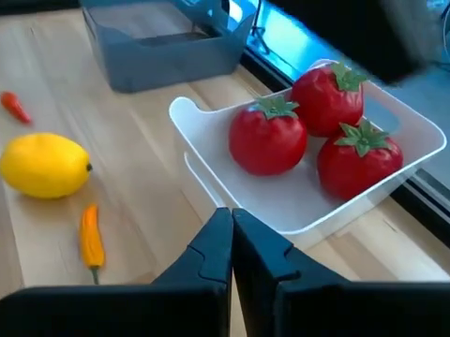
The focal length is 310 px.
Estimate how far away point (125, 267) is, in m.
0.226
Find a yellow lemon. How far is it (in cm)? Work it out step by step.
Location: (44, 167)
Edge pixels: (7, 146), (82, 184)
Apparent size = sqrt((82 - 7)**2 + (184 - 146)**2) = 84 px
Real size ~ 6.3 cm
Distance = focal length * real size / apparent size = 310 * 6.3 / 84 = 23.2 cm
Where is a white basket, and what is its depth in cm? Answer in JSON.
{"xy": [286, 199], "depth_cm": 27.8}
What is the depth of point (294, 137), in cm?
25.1
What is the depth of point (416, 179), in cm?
29.3
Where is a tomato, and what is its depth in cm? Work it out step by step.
Location: (267, 131)
Edge pixels: (229, 151), (303, 124)
Apparent size = sqrt((303 - 229)**2 + (151 - 124)**2) = 79 px
Real size ~ 6.6 cm
Distance = focal length * real size / apparent size = 310 * 6.6 / 79 = 25.9 cm
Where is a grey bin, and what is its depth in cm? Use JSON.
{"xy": [196, 51], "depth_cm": 36.1}
